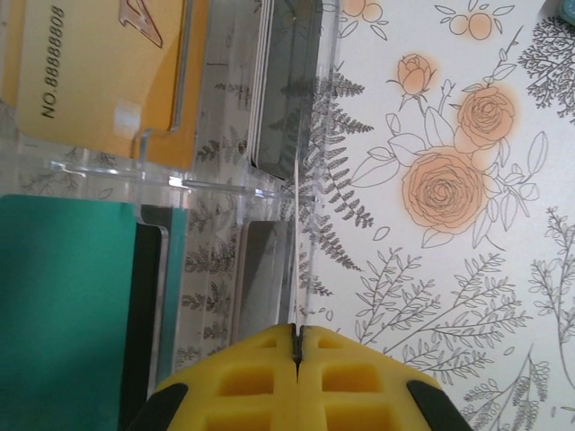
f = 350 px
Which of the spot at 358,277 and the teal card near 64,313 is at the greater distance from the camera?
the spot at 358,277
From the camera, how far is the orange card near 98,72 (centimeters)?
roughly 8.7 centimeters
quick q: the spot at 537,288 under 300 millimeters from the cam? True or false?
true
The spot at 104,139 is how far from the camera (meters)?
roughly 0.091 meters
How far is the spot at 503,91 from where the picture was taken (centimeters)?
roughly 16.6 centimeters
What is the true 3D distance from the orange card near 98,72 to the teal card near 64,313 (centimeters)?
roughly 6.2 centimeters
